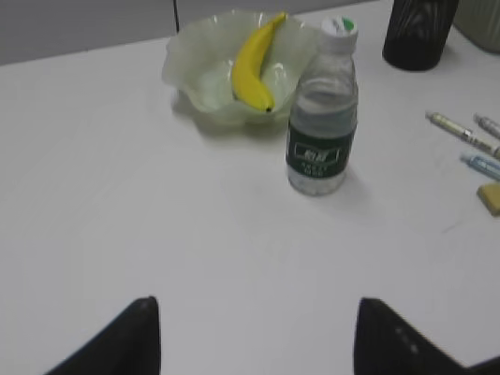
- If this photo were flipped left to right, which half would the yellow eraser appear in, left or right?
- Left
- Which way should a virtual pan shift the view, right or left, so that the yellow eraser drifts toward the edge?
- Left
